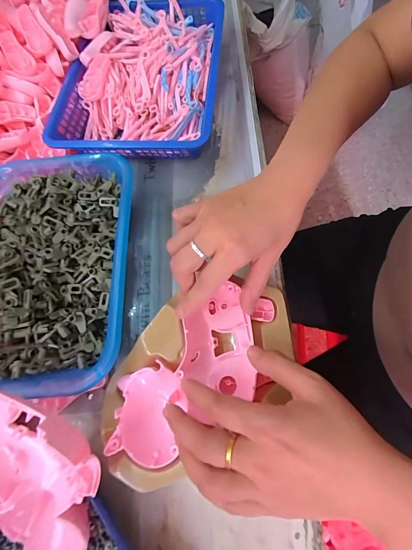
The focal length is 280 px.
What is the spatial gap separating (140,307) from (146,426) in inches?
4.70

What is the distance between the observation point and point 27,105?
38.1 cm

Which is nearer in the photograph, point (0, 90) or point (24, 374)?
point (24, 374)

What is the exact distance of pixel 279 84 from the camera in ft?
3.28

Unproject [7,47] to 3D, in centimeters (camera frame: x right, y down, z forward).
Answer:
(-26.7, -31.2, 36.6)

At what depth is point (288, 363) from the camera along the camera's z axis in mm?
235

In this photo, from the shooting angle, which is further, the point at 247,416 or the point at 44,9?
the point at 44,9

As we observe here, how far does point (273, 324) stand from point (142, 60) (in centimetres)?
40.2

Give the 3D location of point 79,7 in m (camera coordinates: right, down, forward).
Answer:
(-0.178, -0.380, 0.362)

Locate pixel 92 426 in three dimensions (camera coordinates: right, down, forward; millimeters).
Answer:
(-109, 143, 322)

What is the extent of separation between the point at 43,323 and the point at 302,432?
25.8 cm

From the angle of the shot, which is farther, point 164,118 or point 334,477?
point 164,118

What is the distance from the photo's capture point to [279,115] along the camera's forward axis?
3.616 ft

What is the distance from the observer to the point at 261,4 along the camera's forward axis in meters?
0.91

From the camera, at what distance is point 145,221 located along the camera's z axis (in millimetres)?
377

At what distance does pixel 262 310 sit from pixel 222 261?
0.10m

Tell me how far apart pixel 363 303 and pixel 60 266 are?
466 mm

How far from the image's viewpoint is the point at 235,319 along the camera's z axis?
28.4 cm

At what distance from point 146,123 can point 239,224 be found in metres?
0.26

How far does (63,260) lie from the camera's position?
335 mm

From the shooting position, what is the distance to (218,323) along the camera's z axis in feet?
0.95

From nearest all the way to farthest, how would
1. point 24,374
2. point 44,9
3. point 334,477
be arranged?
point 334,477
point 24,374
point 44,9

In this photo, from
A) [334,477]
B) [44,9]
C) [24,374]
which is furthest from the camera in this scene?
[44,9]
